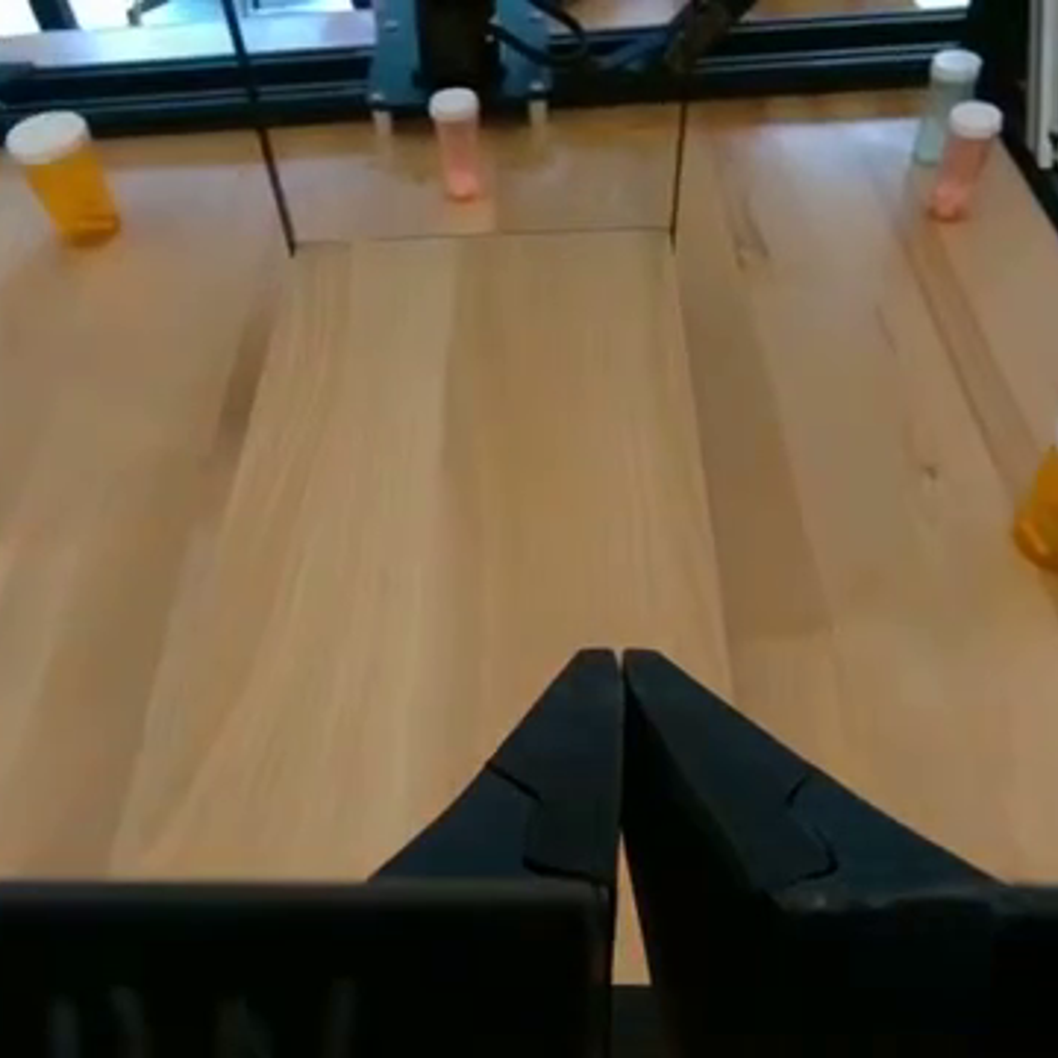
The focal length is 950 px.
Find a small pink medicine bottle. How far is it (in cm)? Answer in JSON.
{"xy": [974, 116], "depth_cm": 52.6}
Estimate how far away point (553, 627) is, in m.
0.350
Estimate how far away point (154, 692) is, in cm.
39.2
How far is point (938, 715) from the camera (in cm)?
36.9
